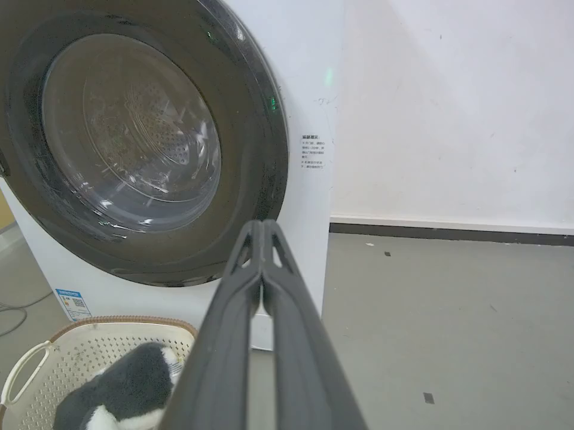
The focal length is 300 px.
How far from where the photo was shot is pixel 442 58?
0.753 meters

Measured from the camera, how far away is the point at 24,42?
1.105 ft

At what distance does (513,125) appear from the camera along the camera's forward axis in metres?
0.834

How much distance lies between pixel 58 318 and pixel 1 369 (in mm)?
165

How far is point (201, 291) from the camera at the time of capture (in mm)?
564

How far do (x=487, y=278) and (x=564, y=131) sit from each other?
451 mm

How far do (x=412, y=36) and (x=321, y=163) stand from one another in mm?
552

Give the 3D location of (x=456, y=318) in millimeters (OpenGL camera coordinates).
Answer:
(421, -258, -767)

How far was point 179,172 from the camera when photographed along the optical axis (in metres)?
0.494

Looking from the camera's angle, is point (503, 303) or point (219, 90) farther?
point (503, 303)

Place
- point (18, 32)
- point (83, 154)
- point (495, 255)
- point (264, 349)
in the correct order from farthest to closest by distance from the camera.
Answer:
1. point (495, 255)
2. point (264, 349)
3. point (83, 154)
4. point (18, 32)

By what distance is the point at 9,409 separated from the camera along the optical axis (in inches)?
15.55

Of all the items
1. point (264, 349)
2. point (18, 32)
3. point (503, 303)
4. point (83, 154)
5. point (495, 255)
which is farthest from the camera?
point (495, 255)

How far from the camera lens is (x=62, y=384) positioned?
19.72 inches

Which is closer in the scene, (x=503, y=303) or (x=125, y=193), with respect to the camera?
(x=125, y=193)

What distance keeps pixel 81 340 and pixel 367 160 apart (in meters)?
0.859

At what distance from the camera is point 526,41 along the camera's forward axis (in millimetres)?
722

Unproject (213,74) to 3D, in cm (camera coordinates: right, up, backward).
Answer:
(-8.5, 16.2, -33.1)

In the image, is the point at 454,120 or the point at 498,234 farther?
the point at 498,234

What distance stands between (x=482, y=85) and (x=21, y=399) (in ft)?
3.890

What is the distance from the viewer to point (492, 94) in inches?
31.31

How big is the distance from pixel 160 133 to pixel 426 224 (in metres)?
0.881

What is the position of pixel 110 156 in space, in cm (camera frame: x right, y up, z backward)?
(-31.6, 10.5, -49.2)
